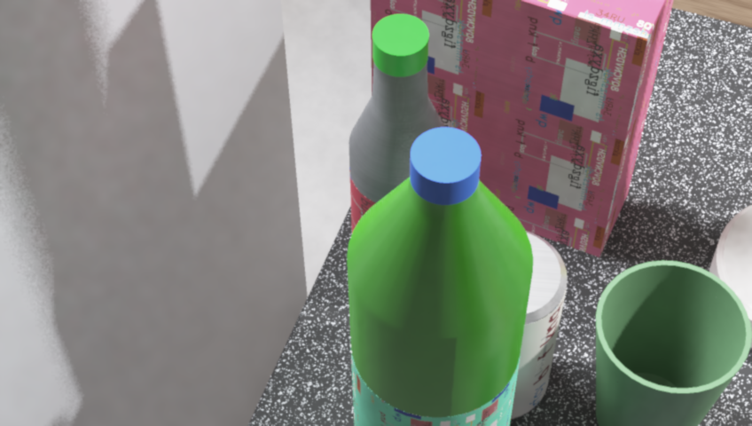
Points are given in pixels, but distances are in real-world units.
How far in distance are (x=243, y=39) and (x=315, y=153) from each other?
0.62m

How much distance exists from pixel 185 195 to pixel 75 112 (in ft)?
0.82

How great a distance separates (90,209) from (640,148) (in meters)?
0.39

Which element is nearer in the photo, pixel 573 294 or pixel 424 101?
pixel 424 101

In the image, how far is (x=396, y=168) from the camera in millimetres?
788

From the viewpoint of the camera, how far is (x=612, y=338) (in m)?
0.83

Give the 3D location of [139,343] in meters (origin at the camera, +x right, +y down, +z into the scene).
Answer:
(-0.195, 0.107, 1.139)

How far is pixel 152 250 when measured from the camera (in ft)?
3.63

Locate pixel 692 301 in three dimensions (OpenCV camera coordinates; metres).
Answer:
(0.186, 0.052, 0.813)

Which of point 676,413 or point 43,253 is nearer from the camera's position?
point 676,413

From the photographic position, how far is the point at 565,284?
77.7 cm

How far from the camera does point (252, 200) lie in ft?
4.35

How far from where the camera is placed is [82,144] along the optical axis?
926 mm

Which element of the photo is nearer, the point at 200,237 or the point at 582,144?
the point at 582,144

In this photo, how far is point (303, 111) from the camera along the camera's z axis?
1832 millimetres

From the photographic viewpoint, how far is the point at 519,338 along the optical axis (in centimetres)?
67.4

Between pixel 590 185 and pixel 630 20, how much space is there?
5.60 inches
